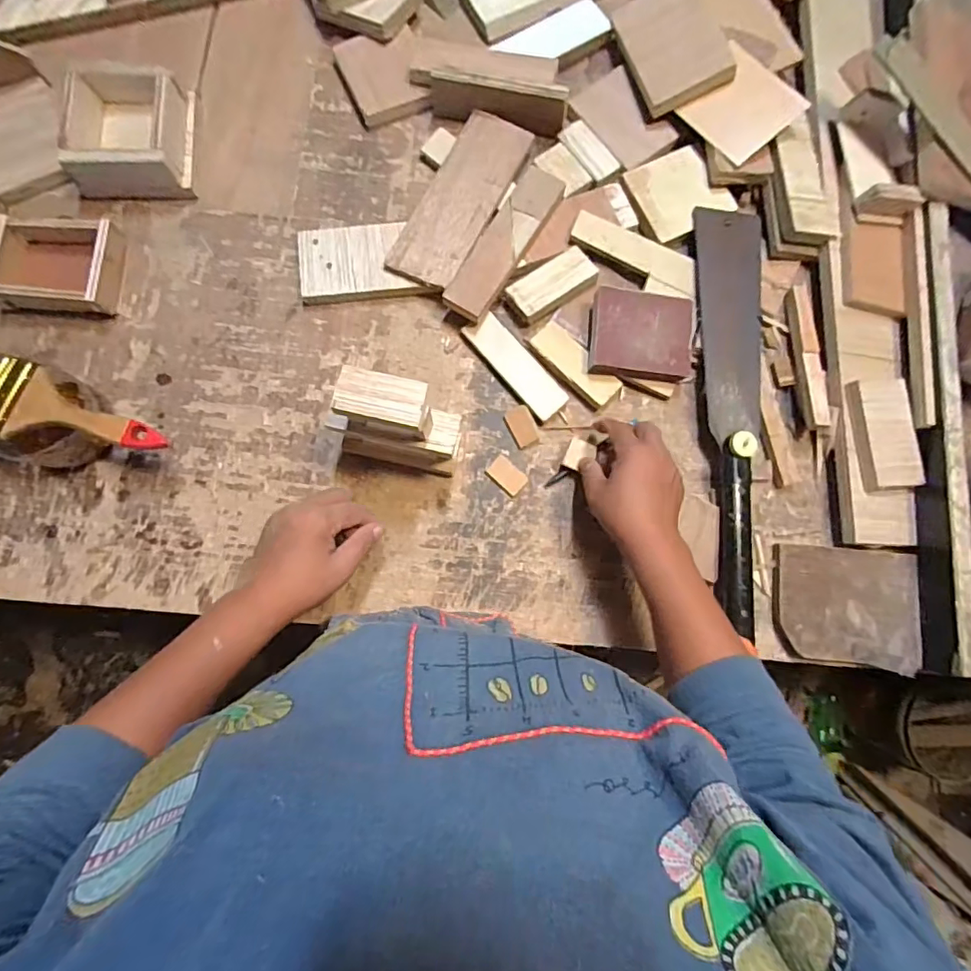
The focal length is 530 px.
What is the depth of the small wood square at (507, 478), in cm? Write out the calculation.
Edge pixels: (491, 462), (522, 491)
Actual size ≈ 4.3 cm
Size in pixels = √((522 − 491)² + (491 − 462)²) = 42 px
Distance = focal length × actual size ÷ size in pixels = 530 × 4.3 ÷ 42 = 54.3 cm
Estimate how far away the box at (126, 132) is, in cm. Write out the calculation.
Edge pixels: (58, 135), (192, 135)
Actual size ≈ 13.9 cm
Size in pixels = 192 − 58 = 134 px
Distance = focal length × actual size ÷ size in pixels = 530 × 13.9 ÷ 134 = 55.0 cm
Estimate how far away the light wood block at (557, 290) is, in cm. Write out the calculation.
Edge pixels: (511, 312), (590, 259)
Actual size ≈ 9.8 cm
Size in pixels = √((590 − 511)² + (312 − 259)²) = 95 px
Distance = focal length × actual size ÷ size in pixels = 530 × 9.8 ÷ 95 = 54.7 cm
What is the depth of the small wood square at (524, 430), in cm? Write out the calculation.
Edge pixels: (512, 407), (532, 445)
Actual size ≈ 4.4 cm
Size in pixels = √((532 − 512)² + (445 − 407)²) = 43 px
Distance = focal length × actual size ÷ size in pixels = 530 × 4.4 ÷ 43 = 54.2 cm
